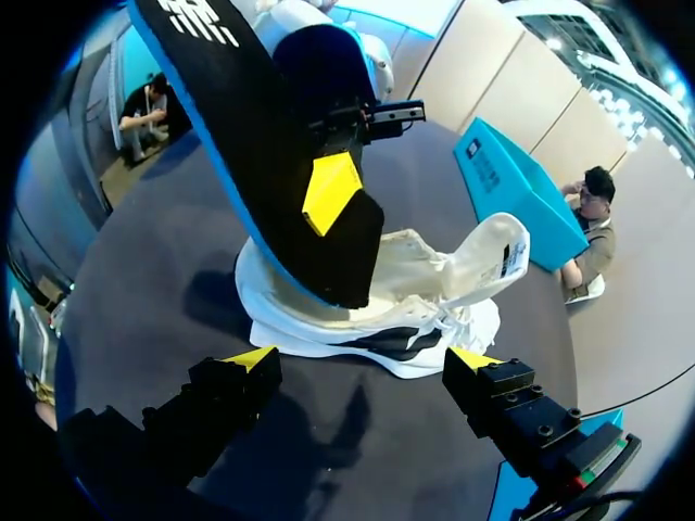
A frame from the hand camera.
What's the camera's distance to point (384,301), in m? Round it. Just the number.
0.23
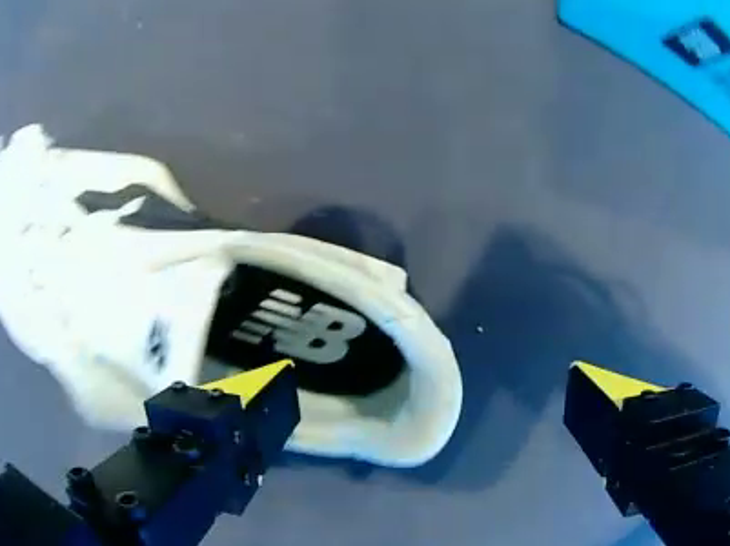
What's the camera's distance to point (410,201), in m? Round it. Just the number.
0.22
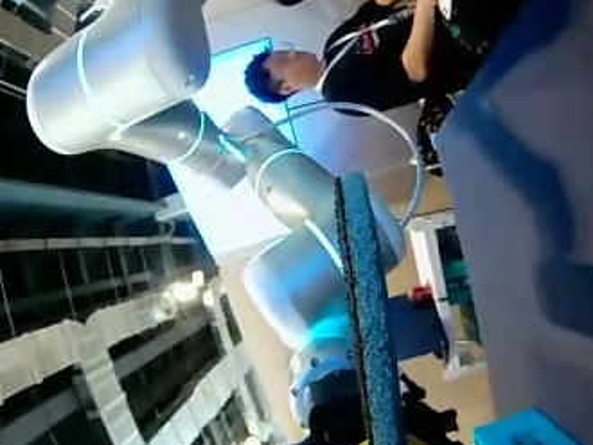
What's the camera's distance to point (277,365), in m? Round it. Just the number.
2.42
